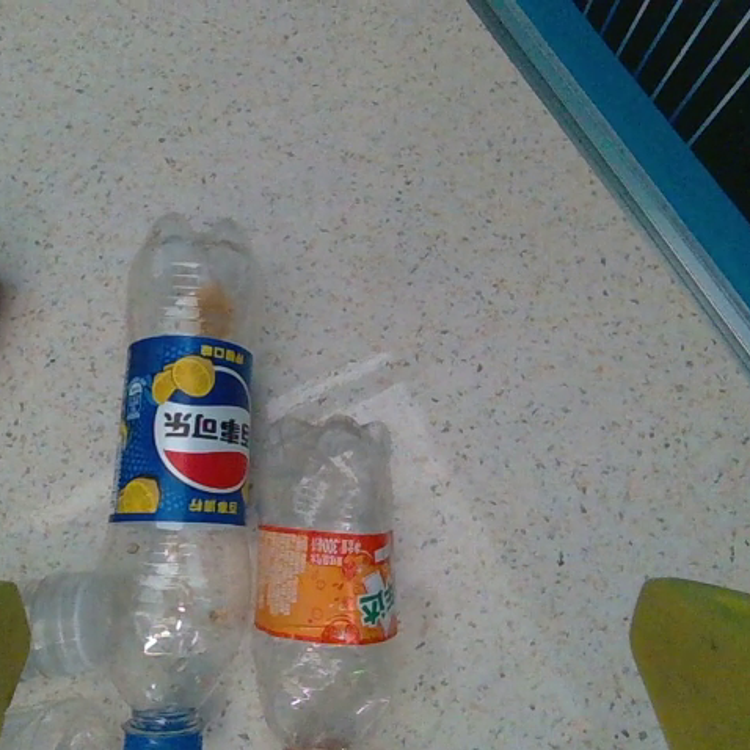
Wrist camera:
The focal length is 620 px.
Going to the blue-labelled bottle at (178, 545) and then back again, does the gripper move leftward first, in the camera's view?
=> yes
Gust hitting the blue-labelled bottle at (178, 545) on its centre-facing side: would it move left or right in the photo?
=> left
